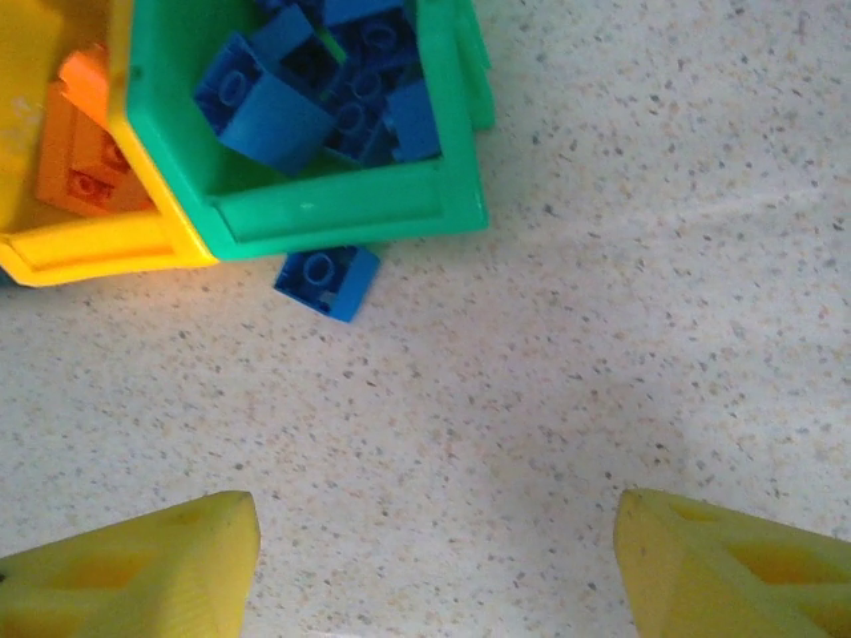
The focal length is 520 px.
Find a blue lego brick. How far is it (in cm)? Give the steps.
Location: (329, 279)
Opposite edges: (291, 255), (366, 292)
Span in pixels = √((366 - 291)² + (292 - 255)²) = 84 px
Actual span ≈ 3.6 cm
Depth = focal length · actual span / span in pixels = 520 · 3.6 / 84 = 22.3 cm
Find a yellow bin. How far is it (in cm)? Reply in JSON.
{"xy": [51, 246], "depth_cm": 24.2}
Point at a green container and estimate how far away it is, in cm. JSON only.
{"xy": [249, 212], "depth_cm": 20.6}
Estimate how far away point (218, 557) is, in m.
0.08
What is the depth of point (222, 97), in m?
0.20
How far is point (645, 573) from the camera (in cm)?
8.2
